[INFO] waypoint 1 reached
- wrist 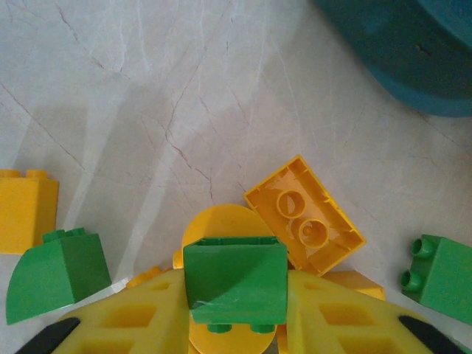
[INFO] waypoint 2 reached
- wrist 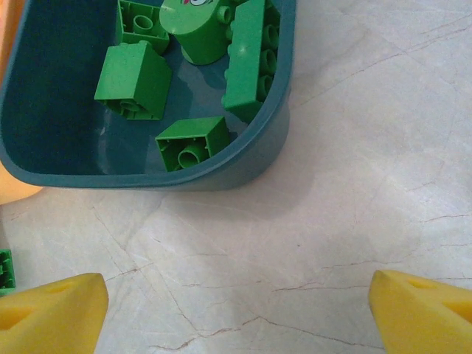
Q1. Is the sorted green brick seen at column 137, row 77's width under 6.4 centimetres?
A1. yes

